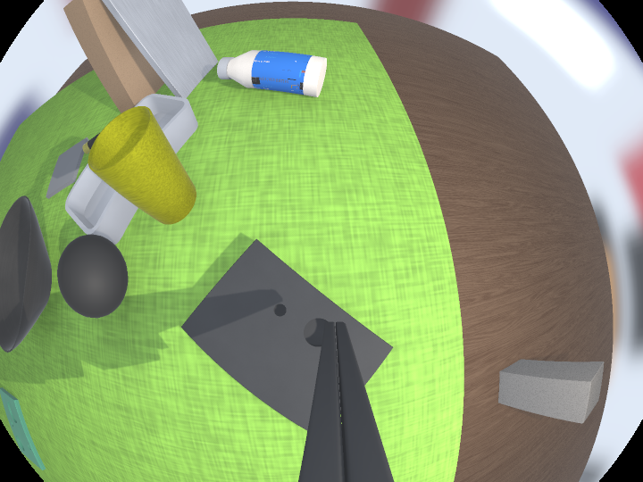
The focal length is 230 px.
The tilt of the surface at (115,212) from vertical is 0 degrees.
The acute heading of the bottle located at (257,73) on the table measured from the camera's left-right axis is 13 degrees.
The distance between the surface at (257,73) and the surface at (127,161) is 0.18 m.
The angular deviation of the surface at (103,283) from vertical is 23 degrees.
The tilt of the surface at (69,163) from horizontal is 0 degrees.
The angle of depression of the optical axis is 72 degrees.
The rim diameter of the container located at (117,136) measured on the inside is 0.05 m.
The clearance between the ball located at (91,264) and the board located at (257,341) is 0.06 m.
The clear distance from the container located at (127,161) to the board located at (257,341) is 0.07 m.
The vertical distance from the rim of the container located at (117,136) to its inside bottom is 0.09 m.
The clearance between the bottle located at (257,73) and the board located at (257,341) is 0.17 m.
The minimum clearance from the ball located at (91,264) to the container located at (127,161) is 0.04 m.
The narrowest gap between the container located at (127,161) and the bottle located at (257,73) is 0.13 m.
